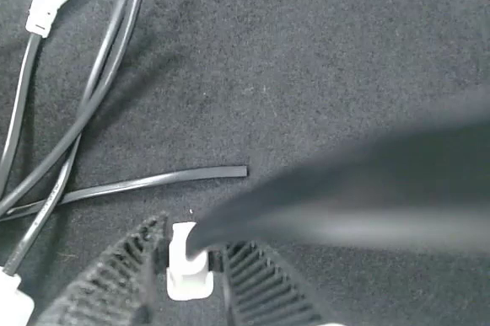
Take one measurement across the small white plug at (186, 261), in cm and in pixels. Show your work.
Actual size ≈ 1.2 cm
Endpoints: (169, 261), (207, 261)
Apparent size = 207 - 169 = 38 px
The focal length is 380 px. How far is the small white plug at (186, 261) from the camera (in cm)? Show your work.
Depth = focal length · actual size / apparent size = 380 · 1.2 / 38 = 12.0 cm
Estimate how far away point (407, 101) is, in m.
0.164
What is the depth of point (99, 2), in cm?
17.6
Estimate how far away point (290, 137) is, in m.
0.166
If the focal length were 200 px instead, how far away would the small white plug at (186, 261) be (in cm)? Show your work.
Depth = focal length · actual size / apparent size = 200 · 1.2 / 38 = 6.3 cm
